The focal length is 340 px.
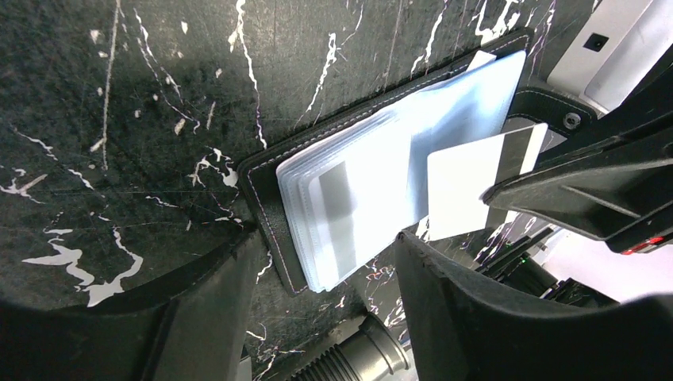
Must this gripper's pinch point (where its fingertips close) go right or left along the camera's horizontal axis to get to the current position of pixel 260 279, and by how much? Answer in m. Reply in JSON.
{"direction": "left", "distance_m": 0.033}

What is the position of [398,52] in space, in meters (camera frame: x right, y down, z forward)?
(0.026, -0.054, 0.131)

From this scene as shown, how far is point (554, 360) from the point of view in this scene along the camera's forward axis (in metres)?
0.049

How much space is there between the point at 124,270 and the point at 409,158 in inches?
4.97

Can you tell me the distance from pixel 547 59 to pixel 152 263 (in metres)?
0.235

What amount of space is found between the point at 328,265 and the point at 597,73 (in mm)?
195

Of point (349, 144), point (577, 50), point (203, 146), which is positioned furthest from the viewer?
point (577, 50)

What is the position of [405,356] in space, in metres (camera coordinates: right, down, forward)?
(0.059, 0.129, 0.271)

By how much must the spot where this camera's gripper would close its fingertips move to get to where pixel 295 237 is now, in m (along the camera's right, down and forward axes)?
(-0.013, 0.002, 0.002)

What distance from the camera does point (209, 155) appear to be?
11.2 cm

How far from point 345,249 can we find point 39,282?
0.119 metres

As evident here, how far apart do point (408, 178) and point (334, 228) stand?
4.6 centimetres

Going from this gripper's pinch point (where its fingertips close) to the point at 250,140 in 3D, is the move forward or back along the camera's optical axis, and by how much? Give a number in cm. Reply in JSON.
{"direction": "back", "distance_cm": 3.1}

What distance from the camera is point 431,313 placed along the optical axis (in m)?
0.096

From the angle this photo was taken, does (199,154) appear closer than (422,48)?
Yes

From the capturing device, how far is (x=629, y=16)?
18.8cm

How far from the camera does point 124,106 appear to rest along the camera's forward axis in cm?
8.9

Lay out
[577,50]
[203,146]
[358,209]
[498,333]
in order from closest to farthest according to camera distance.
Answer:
[498,333], [203,146], [358,209], [577,50]

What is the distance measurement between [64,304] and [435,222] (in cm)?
17.5

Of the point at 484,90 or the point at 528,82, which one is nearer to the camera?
the point at 484,90

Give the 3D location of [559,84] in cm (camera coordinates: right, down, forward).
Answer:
(14.5, -6.9, 21.5)

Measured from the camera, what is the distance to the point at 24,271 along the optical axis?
10.1cm

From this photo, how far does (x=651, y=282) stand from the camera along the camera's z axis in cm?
65.1

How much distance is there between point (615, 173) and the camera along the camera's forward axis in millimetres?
172

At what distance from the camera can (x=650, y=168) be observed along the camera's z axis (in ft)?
0.560

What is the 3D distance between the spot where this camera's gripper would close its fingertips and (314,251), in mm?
13

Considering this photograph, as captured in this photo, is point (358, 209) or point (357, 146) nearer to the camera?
point (357, 146)
